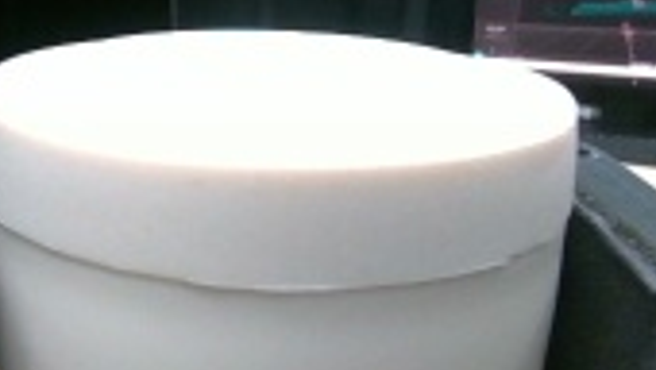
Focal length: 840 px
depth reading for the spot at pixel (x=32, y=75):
7.5 centimetres
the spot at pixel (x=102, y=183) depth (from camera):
6.0 centimetres
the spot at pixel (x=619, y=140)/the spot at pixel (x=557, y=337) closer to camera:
the spot at pixel (x=557, y=337)
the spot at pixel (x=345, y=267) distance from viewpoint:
6.2 centimetres
